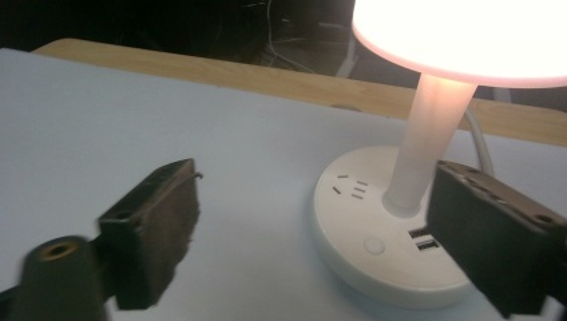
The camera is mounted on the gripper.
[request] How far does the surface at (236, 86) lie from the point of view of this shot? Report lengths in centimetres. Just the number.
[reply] 39.8
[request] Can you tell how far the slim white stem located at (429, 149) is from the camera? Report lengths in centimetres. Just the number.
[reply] 14.6
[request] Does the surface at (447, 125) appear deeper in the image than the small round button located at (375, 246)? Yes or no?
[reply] no
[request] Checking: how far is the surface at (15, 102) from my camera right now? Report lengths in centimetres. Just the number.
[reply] 35.1
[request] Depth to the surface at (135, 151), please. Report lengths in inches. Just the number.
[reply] 11.1
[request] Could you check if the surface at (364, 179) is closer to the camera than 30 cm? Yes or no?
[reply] yes
